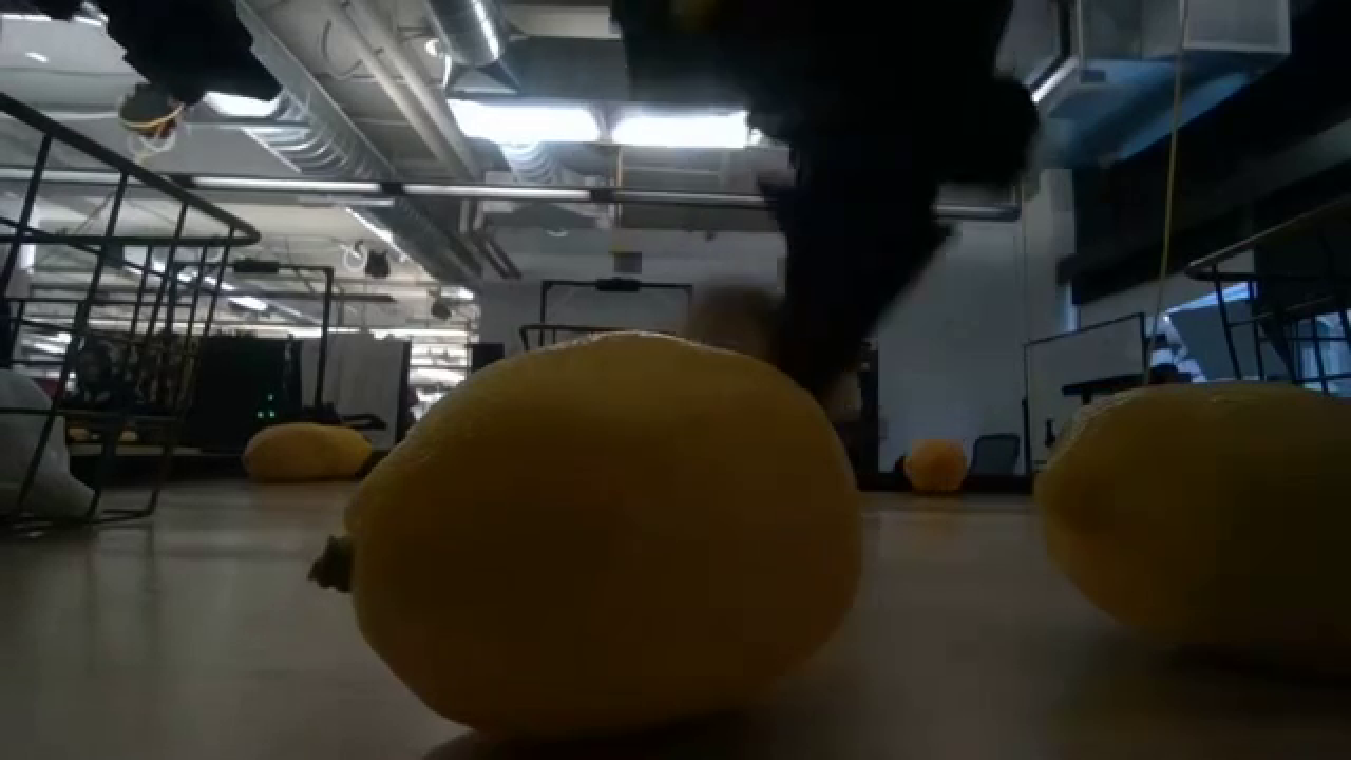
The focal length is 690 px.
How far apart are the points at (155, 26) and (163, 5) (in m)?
0.08
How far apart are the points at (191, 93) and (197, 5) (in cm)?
13.5
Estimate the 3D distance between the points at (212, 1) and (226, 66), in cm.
4.0
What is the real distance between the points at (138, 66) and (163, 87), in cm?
2.8
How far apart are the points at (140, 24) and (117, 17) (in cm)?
1.1
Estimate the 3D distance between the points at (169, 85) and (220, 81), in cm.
7.2
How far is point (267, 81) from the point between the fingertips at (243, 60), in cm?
2.2
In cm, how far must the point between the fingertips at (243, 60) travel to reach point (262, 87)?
2.2
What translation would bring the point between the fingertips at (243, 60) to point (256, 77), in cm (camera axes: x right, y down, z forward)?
-0.7, -0.2, 2.1
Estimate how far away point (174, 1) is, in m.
0.28
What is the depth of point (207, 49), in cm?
32.9
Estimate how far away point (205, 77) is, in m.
0.33
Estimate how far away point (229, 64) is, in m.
0.33
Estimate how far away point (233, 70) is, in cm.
32.6
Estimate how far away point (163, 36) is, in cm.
33.0
